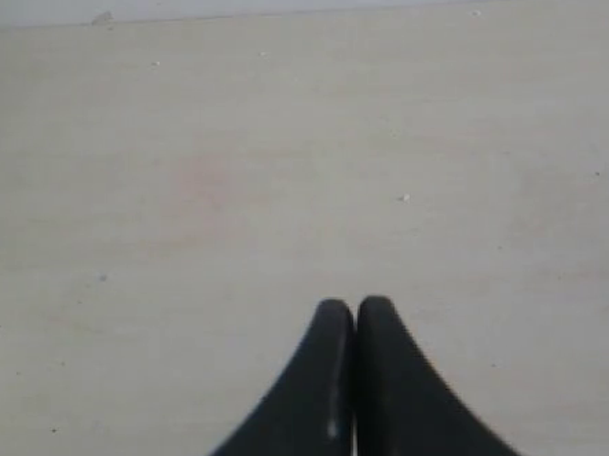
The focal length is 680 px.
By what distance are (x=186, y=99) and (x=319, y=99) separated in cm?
10.3

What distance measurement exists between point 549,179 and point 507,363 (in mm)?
142

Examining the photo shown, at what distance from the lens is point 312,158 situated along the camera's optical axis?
44.3 cm

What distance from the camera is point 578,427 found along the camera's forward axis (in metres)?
0.278

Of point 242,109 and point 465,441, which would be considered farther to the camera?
point 242,109

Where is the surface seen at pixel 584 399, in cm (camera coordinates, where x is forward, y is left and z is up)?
(28.8, -11.8, -7.2)

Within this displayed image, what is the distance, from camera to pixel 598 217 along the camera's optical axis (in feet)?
1.216

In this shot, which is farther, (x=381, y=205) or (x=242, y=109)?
(x=242, y=109)

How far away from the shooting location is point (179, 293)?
0.362 meters

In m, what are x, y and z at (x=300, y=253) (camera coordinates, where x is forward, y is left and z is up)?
(0.376, 0.002, -0.014)

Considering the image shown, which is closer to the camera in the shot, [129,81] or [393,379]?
[393,379]

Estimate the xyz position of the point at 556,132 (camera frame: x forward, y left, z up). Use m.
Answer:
(0.437, -0.167, 0.063)

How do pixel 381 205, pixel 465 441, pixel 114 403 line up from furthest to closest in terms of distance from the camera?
pixel 381 205, pixel 114 403, pixel 465 441

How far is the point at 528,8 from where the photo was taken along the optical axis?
0.589 meters

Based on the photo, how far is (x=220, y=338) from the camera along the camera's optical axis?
0.336m

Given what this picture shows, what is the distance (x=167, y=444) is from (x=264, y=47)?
374 millimetres

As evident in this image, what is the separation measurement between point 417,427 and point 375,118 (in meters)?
0.409

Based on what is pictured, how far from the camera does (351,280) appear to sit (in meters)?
0.355

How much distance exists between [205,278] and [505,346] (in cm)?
15.8

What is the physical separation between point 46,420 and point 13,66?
38.0 cm

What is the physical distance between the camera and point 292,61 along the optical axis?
55.4 centimetres

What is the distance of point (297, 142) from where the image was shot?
0.460 meters

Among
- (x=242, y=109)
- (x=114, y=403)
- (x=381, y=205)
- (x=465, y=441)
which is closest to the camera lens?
(x=465, y=441)
